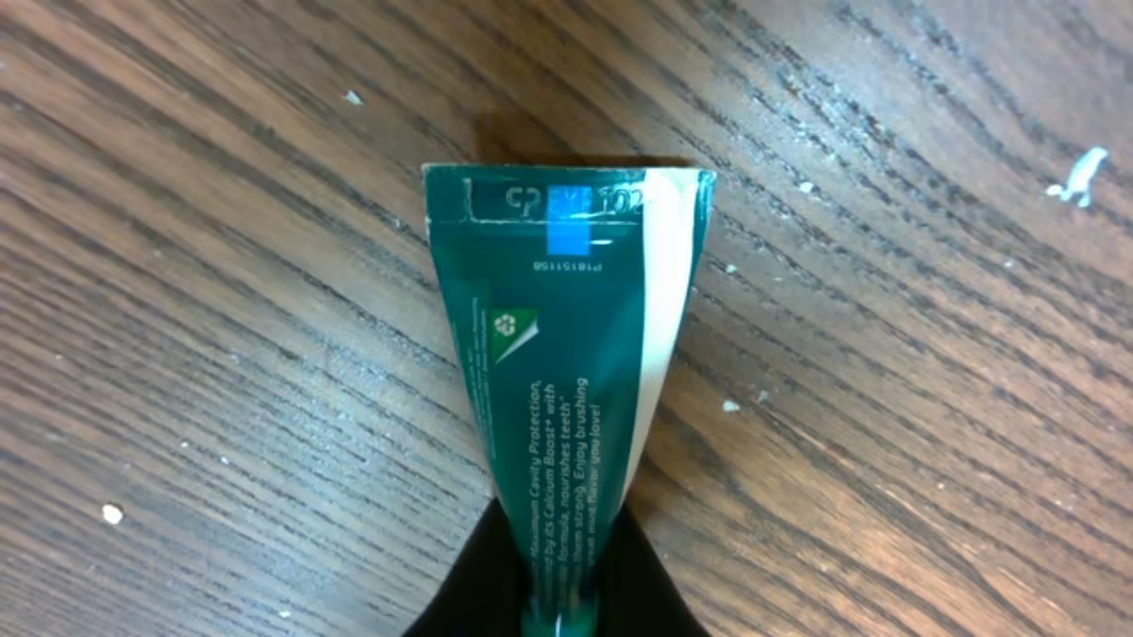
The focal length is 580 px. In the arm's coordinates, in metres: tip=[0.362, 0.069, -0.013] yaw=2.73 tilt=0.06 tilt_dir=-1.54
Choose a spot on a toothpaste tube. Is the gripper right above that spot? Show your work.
Toothpaste tube: at (563, 245)
Where the gripper would land: (563, 523)
Offset right in the image ≈ 0.001 m
Offset up in the image ≈ 0.051 m
Image right, in the arm's axes = (cos(yaw), sin(yaw)) = (cos(2.73), sin(2.73)) = (-0.916, 0.400)
Image up, in the arm's axes = (-sin(yaw), cos(yaw)) = (-0.400, -0.916)
Move = offset right · image right + offset up · image up = 0.001 · (-0.916, 0.400) + 0.051 · (-0.400, -0.916) = (-0.021, -0.046) m
Target = tip + move = (0.362, 0.069) + (-0.021, -0.046) = (0.341, 0.023) m
Distance to move = √((-0.021)² + (-0.046)²) = 0.051 m
Lined up (within 0.02 m)? 0.051 ≥ 0.02, so no
